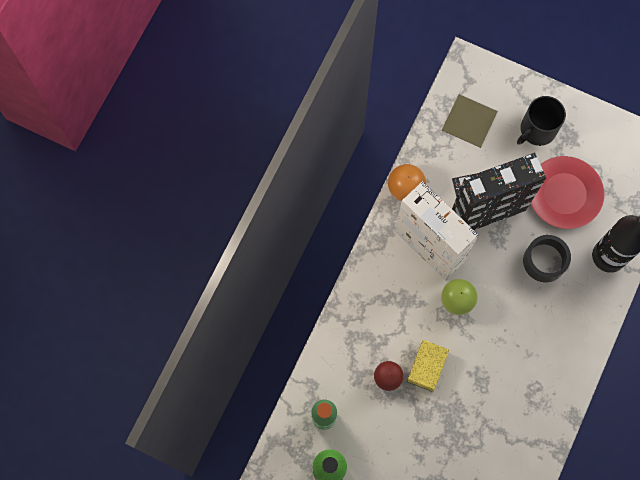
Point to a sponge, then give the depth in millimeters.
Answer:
(428,365), 2335 millimeters

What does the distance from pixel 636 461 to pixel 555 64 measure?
1234 mm

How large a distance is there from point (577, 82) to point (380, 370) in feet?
5.07

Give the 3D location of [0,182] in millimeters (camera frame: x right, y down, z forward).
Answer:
(-971, -175, 3390)

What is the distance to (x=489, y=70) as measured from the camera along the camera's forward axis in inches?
100.28

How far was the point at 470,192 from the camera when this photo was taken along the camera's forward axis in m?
2.23

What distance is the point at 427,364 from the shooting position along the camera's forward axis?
2335mm

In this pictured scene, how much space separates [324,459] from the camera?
2136mm

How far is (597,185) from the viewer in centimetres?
246.2

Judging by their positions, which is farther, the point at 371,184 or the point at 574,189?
the point at 371,184

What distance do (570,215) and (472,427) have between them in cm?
51.6

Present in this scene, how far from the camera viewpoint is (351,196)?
11.089 feet

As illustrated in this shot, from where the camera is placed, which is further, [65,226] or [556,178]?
[65,226]

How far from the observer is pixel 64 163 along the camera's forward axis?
11.175 feet

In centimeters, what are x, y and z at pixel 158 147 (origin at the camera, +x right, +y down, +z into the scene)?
(-49.5, -28.4, 342.0)

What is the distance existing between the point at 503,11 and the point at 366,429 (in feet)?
5.63

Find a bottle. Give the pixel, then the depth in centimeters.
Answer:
(329, 465), 213.3 centimeters

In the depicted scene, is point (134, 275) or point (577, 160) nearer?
point (577, 160)

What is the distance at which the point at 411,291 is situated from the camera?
2413mm
